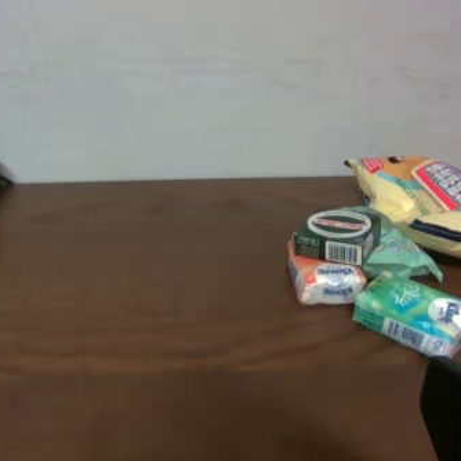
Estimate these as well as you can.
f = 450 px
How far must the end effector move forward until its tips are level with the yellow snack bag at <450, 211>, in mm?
About 304 millimeters.
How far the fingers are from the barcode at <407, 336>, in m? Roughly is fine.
About 0.29 meters.
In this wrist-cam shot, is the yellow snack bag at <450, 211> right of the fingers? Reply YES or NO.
YES.
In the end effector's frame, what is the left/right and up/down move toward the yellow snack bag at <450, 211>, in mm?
239 millimeters right, 66 millimeters down.
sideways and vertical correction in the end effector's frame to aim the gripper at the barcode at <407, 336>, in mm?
168 millimeters right, 127 millimeters down.
